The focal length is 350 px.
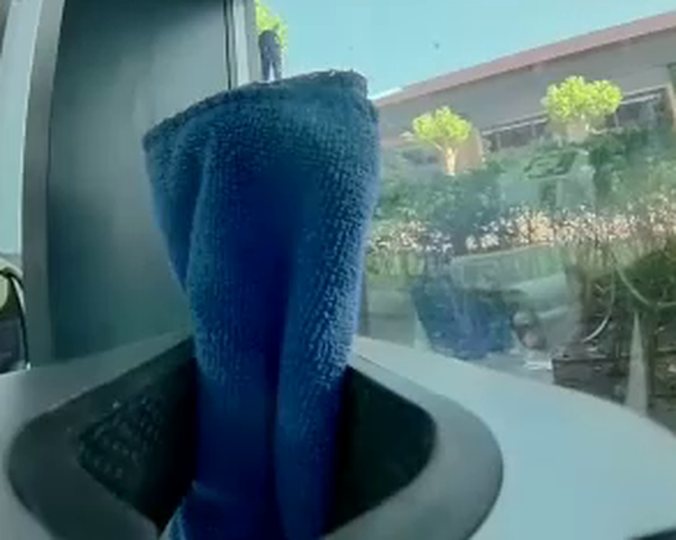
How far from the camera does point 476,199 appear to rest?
18.1cm

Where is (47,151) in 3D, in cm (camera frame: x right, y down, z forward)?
(-12.5, -4.5, 11.2)

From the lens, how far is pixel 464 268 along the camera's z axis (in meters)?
0.192

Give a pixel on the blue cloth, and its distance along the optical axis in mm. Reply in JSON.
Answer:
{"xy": [261, 321], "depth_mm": 80}

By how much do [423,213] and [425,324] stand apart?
6.2 centimetres

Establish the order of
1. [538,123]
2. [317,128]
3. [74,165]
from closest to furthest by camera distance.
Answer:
[317,128]
[74,165]
[538,123]

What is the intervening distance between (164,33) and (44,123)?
9.3cm

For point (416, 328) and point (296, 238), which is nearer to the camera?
point (296, 238)

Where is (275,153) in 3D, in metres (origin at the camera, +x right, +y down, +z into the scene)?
(-0.014, -0.027, 0.077)

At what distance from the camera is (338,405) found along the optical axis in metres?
0.082

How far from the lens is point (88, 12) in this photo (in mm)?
112

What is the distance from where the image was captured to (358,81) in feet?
0.270

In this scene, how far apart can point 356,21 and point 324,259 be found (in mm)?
183

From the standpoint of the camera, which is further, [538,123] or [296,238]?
[538,123]

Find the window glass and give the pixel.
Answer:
[631, 137]

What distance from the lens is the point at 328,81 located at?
0.080 meters

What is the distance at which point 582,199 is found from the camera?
15.8 centimetres

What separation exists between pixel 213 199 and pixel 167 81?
13.6cm

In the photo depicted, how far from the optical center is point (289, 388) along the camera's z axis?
7.9 centimetres
